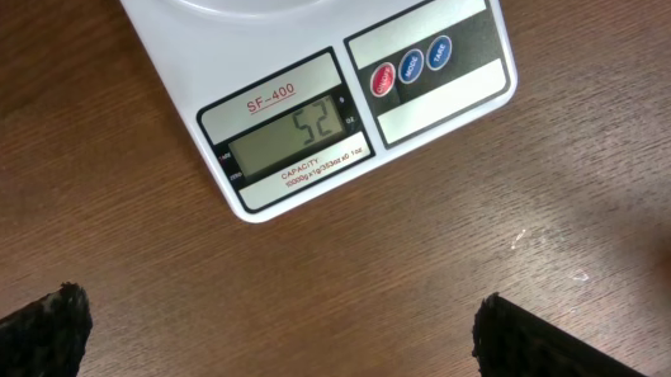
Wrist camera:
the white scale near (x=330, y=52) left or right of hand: Right
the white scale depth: 182mm
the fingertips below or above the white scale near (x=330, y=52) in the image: Below
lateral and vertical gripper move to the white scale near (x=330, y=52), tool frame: 18mm to the right / 39mm up
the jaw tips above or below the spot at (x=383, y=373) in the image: Above
